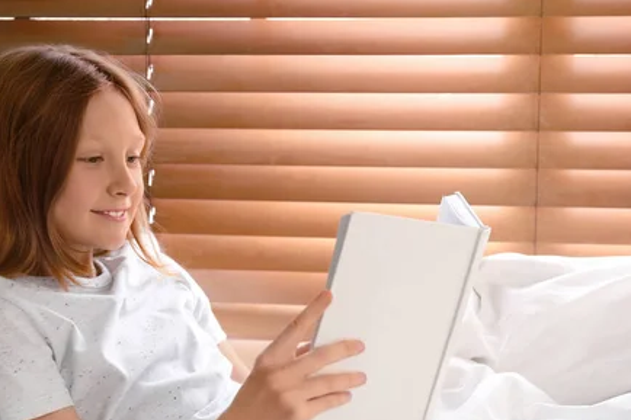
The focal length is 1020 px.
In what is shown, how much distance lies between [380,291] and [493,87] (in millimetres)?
1285

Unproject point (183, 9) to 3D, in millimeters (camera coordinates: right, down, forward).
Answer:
(-315, -480, 2434)

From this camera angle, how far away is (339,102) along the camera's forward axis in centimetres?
244

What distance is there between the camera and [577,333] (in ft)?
5.86

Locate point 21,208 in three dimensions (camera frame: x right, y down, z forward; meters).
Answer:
(-0.43, 0.00, 1.46)

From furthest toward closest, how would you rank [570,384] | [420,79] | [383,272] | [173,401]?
[420,79] → [570,384] → [173,401] → [383,272]

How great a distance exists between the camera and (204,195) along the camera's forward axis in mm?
2475

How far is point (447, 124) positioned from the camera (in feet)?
7.89

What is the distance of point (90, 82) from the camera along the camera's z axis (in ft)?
4.94

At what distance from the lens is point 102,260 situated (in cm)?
167

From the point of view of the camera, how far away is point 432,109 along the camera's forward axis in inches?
94.9

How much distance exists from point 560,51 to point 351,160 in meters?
0.54

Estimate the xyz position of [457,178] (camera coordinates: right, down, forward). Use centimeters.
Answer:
(34, -8, 244)

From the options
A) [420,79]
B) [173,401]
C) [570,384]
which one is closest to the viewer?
[173,401]

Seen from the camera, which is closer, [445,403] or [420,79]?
[445,403]

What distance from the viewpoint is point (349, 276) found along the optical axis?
119 cm

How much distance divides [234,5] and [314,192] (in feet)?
1.59

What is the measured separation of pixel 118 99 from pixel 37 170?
0.17 metres

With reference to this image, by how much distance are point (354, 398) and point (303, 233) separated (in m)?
1.20

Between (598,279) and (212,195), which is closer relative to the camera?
(598,279)

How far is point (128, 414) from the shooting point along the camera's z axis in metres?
1.44

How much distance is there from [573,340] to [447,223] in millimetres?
594
